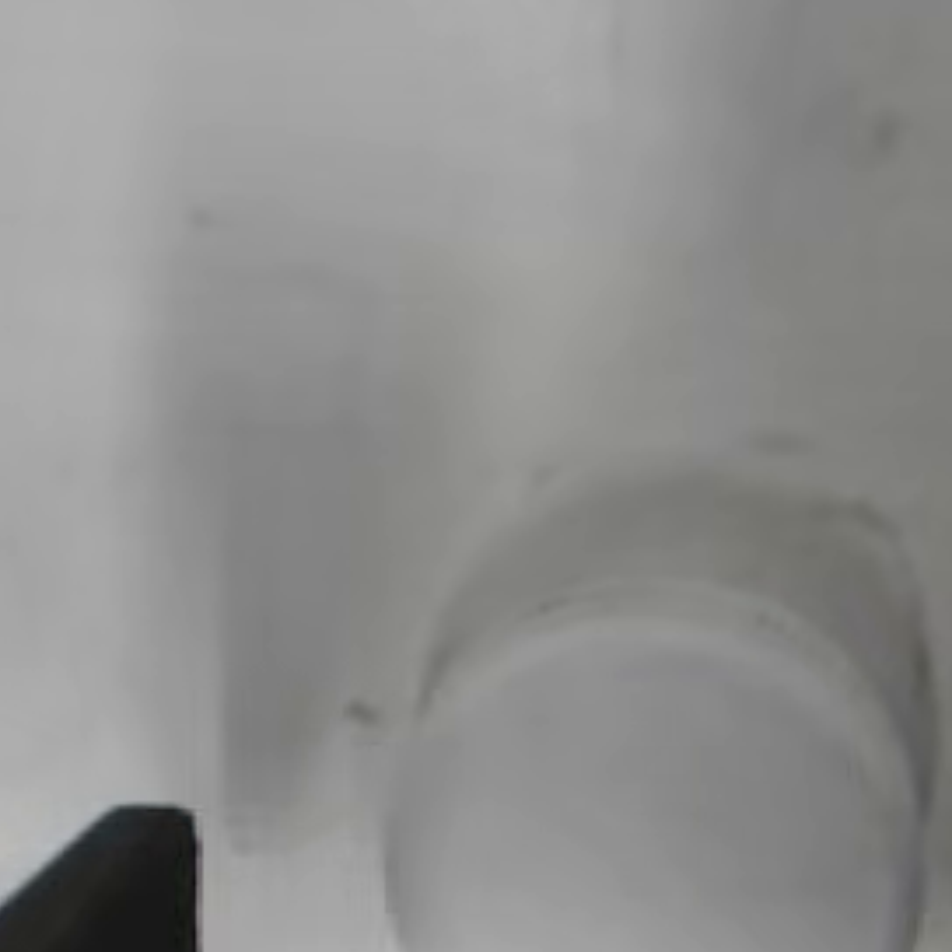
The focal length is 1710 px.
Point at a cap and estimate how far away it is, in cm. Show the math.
Pixel: (659, 848)
Opposite edges: (396, 766), (926, 810)
Apparent size = sqrt((926 - 396)^2 + (810 - 766)^2) = 532 px
Physical size: about 3.9 cm
Depth = focal length * physical size / apparent size = 1710 * 3.9 / 532 = 12.5 cm
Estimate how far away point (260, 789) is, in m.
0.136
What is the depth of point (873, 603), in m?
0.126
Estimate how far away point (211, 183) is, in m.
0.122
